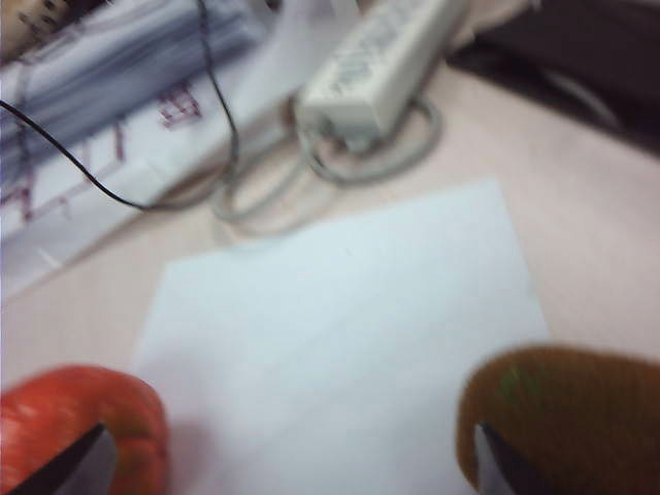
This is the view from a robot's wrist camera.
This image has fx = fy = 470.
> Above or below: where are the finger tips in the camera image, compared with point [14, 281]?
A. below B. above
A
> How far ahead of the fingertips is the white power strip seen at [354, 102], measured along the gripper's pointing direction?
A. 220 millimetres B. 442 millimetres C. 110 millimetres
A
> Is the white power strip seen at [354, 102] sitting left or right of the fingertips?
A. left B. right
B
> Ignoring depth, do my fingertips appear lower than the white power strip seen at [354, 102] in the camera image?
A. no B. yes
B
